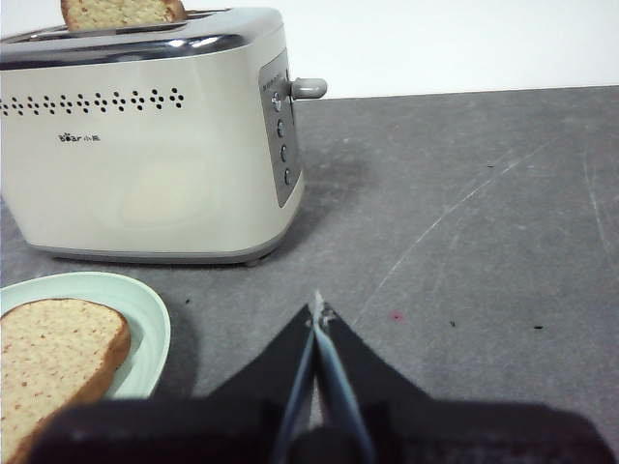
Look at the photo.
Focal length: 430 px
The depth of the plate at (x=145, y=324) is 30.5 cm.
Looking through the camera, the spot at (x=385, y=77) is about 72.6 cm away.
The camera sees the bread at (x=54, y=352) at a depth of 27.5 cm.
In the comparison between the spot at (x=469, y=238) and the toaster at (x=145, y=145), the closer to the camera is the toaster at (x=145, y=145).
